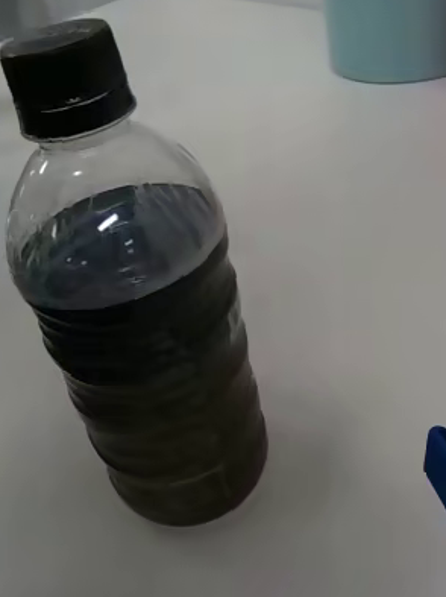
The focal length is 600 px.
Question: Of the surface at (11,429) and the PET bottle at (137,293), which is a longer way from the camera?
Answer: the surface at (11,429)

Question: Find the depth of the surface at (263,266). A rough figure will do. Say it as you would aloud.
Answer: thirty-six centimetres

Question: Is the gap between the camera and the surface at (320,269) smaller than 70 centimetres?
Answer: yep

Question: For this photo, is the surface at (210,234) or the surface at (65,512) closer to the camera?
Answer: the surface at (210,234)

